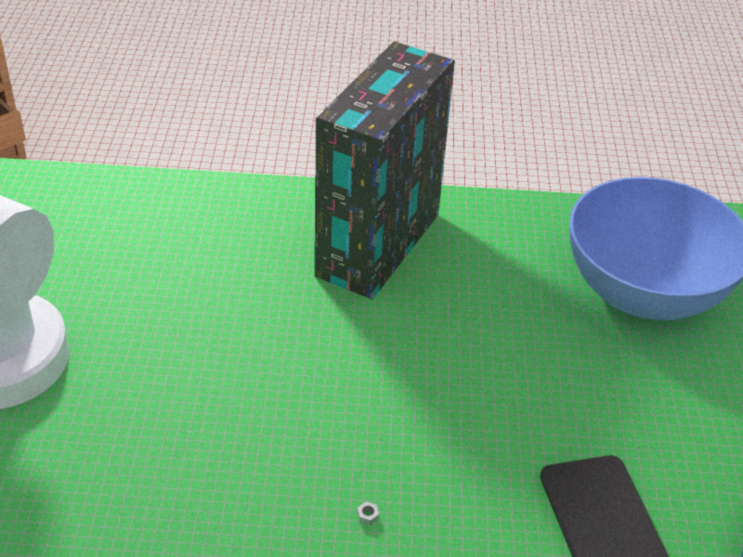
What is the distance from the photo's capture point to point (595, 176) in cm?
246.7

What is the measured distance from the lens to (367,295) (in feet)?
3.618

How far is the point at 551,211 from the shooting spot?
1219mm

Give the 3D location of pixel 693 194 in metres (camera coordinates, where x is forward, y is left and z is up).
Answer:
(1.139, -0.333, 0.087)

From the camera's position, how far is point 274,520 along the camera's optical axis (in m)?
0.908

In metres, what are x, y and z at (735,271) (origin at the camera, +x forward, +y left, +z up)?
(1.090, -0.360, 0.007)

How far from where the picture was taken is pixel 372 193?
3.325ft

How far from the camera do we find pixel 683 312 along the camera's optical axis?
1041 mm

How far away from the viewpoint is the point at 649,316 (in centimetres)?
105.6

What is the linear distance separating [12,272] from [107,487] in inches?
7.73

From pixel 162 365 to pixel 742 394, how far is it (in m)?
0.544

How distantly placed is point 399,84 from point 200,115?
161.3cm

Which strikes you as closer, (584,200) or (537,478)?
(537,478)

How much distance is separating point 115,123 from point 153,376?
1.634m

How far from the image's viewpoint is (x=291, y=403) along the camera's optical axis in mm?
1001

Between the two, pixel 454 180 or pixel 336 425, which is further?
pixel 454 180
